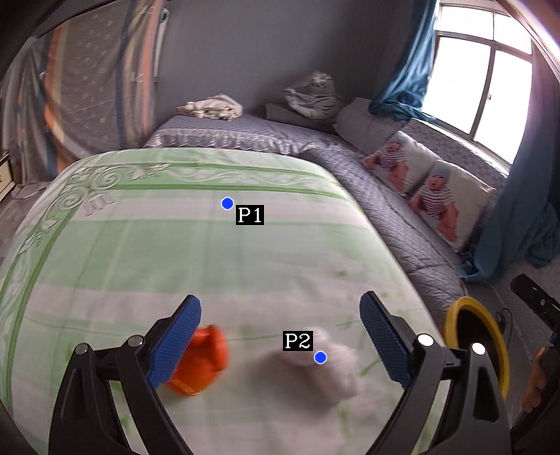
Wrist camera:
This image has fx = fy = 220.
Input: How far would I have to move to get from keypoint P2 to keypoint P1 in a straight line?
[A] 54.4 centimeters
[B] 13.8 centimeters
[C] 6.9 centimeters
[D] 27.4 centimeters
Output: D
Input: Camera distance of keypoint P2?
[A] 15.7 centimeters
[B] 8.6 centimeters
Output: A
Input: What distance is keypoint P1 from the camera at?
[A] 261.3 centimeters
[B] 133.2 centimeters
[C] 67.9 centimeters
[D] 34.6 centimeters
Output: D
